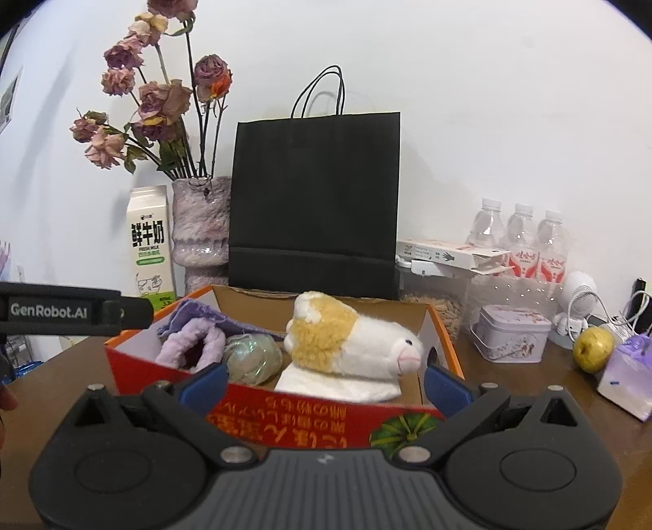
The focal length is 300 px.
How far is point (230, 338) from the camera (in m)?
0.309
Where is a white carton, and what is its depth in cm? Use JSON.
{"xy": [148, 225], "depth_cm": 43.3}
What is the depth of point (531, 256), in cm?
40.9
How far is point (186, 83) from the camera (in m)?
0.497
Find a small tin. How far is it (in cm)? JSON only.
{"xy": [505, 334], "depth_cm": 36.3}
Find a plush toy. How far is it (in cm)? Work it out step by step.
Pixel: (329, 339)
Edge pixels: (345, 375), (364, 315)
Size in pixels = √((364 - 345)² + (375 - 315)²) = 63 px
Real size ≈ 5.1 cm
Distance = focal length × real size / size in pixels = 300 × 5.1 / 63 = 24.3 cm
